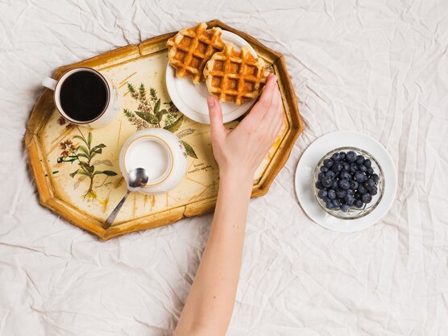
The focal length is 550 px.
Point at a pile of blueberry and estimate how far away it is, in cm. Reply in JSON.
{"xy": [346, 181], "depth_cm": 83.1}
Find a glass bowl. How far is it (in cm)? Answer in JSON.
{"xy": [352, 209], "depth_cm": 84.4}
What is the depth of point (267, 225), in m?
0.897
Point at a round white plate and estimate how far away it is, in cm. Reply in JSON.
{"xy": [309, 175], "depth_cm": 89.4}
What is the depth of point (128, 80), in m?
0.877
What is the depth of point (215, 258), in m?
0.821
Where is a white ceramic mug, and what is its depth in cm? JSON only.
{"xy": [103, 114], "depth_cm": 81.9}
